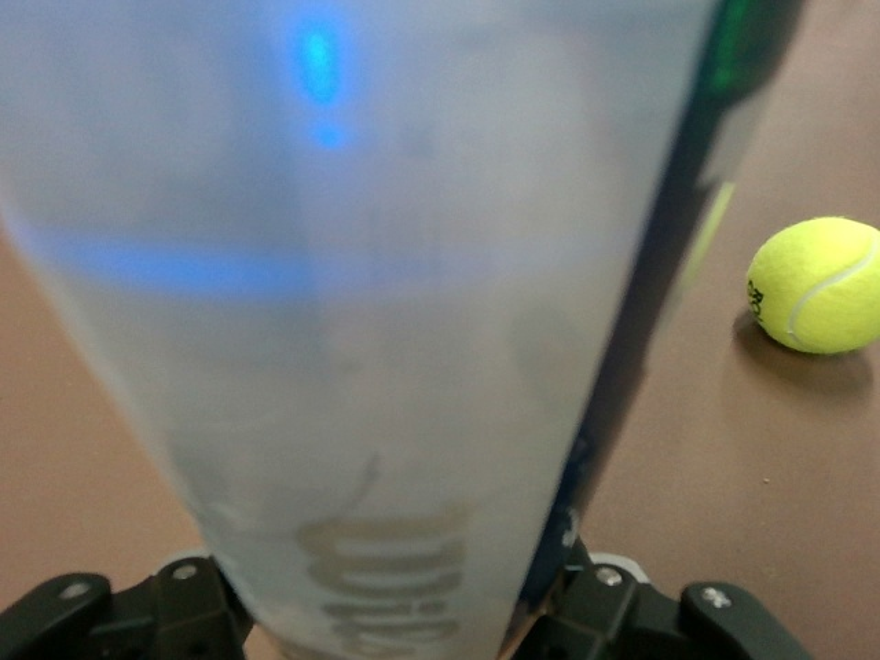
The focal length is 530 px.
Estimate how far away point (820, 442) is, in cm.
24.6
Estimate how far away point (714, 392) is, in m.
0.265
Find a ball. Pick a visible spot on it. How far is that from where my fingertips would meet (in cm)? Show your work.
Where the fingertips would meet: pixel (410, 537), depth ≈ 16.4 cm
Ball: pixel (814, 275), depth ≈ 24.9 cm
Forward = object depth − fingertip depth = 24.9 − 16.4 = 8.5 cm
Right of the fingertips ≈ 18.5 cm
Down from the fingertips ≈ -9.1 cm
Total distance = √(forward² + right² + down²) = √(8.5² + 18.5² + (-9.1)²) = 22.3 cm
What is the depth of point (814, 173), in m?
0.424
